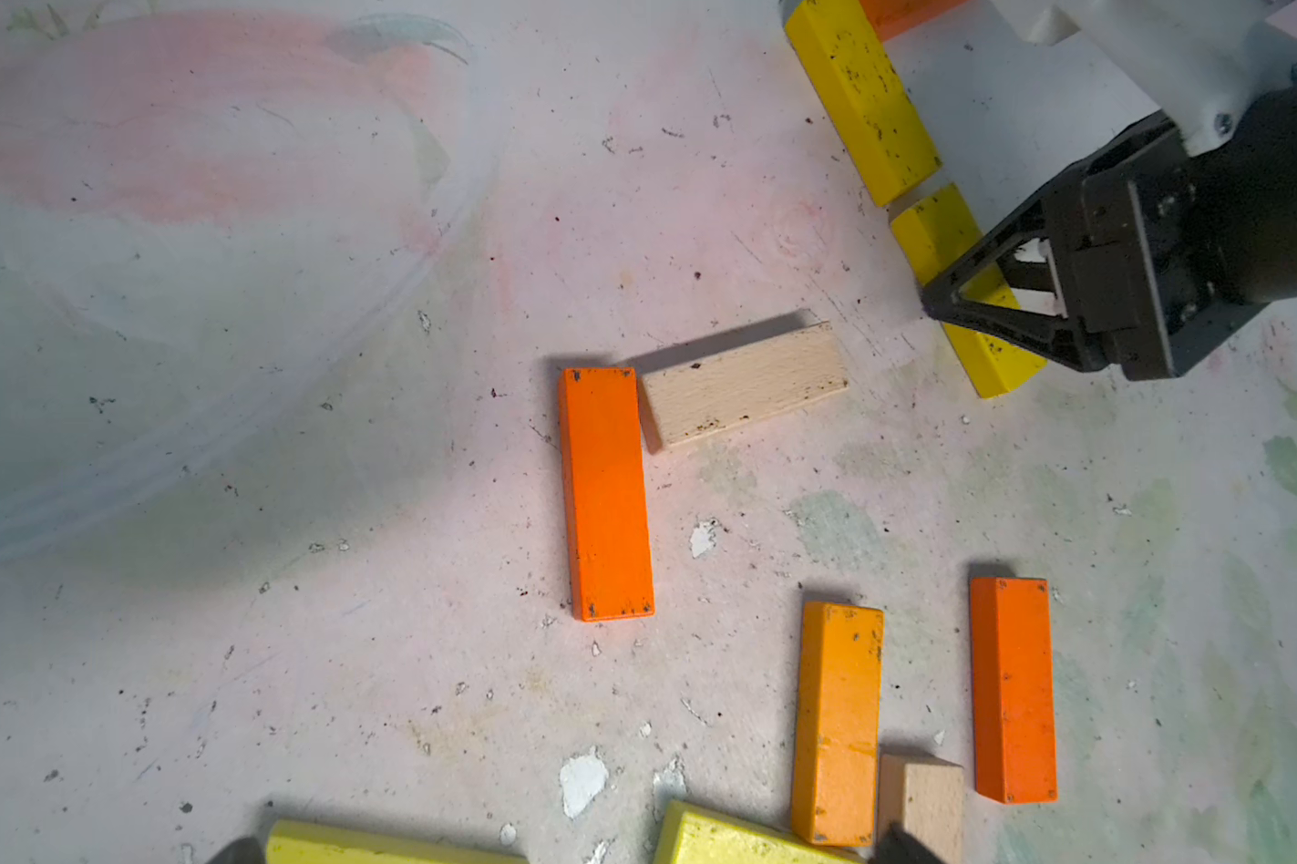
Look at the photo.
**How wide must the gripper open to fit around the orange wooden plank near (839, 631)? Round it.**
That'd be about 3 cm.

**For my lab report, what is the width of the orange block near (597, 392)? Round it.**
Just about 3 cm.

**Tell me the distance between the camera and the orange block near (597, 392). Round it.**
Maybe 23 cm.

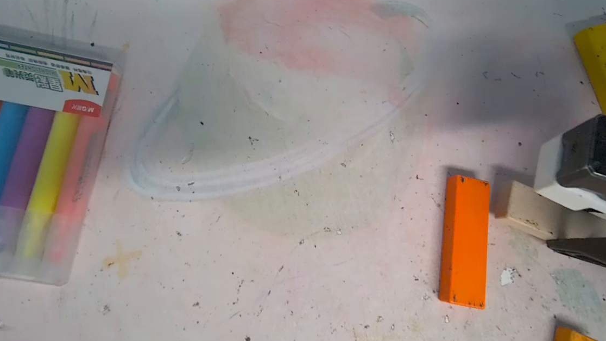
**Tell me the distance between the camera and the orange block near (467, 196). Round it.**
Maybe 28 cm.

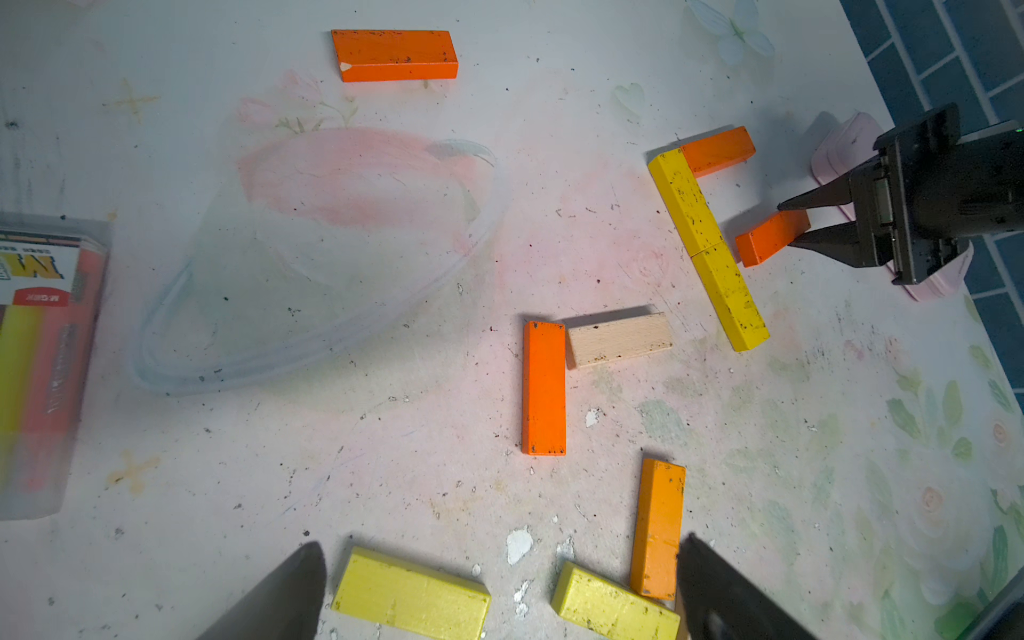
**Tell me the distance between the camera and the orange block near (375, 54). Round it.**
Maybe 26 cm.

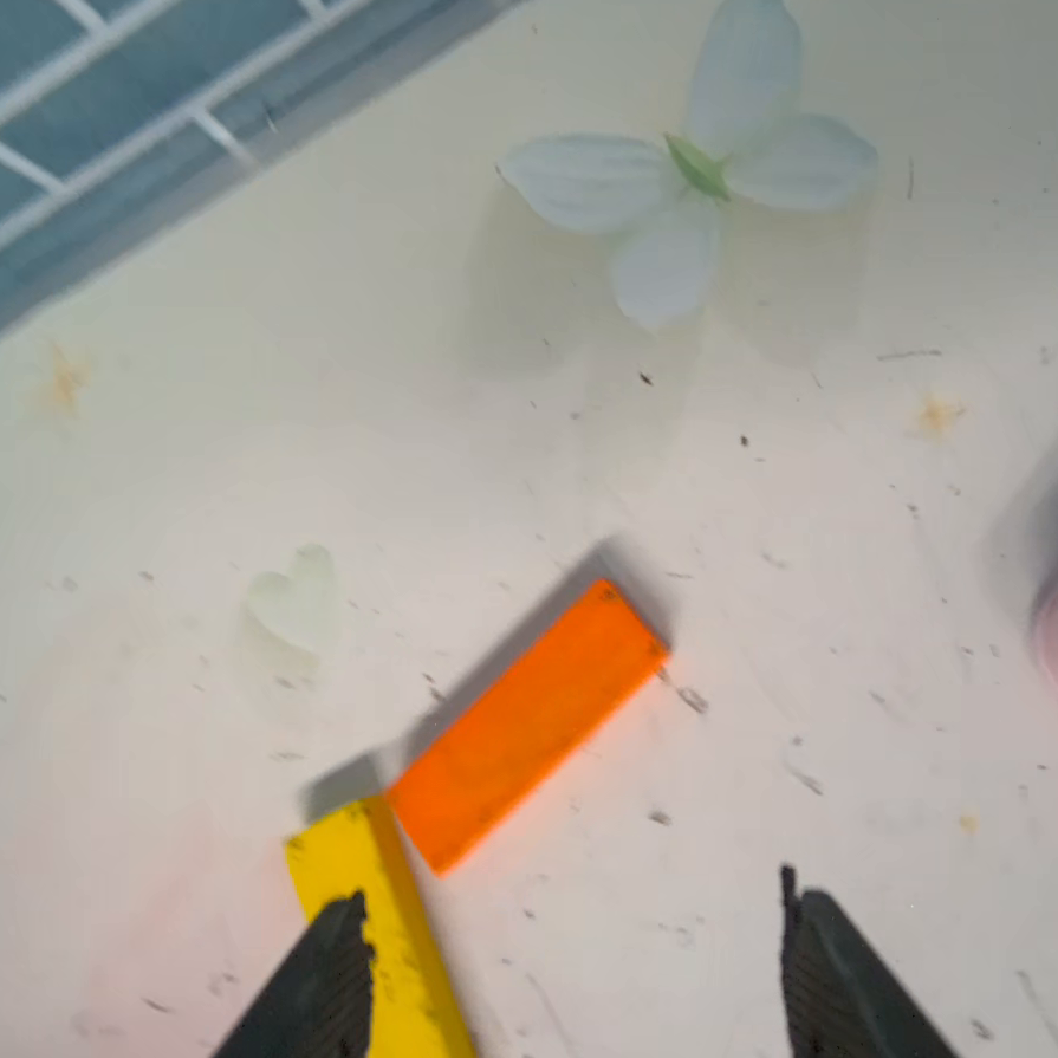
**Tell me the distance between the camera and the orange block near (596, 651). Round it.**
Maybe 23 cm.

